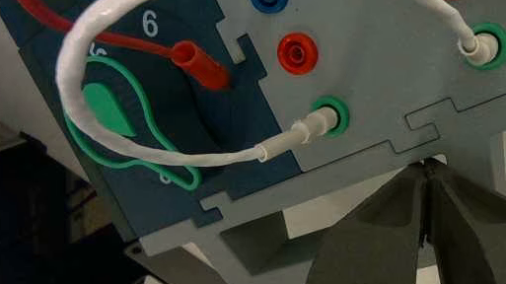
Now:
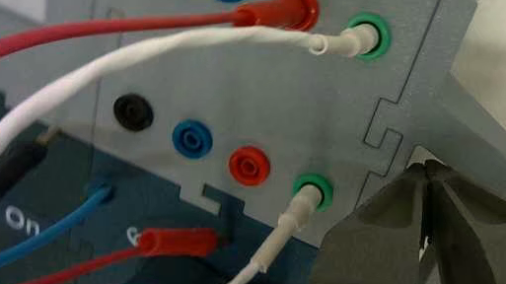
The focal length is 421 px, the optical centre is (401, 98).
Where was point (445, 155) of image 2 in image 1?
moved
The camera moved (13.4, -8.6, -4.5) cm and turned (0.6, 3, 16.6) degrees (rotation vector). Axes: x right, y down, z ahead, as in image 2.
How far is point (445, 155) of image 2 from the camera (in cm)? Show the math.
Match in image 1: it moved, so can't triangulate
Depth by eye ≈ 12.5 cm
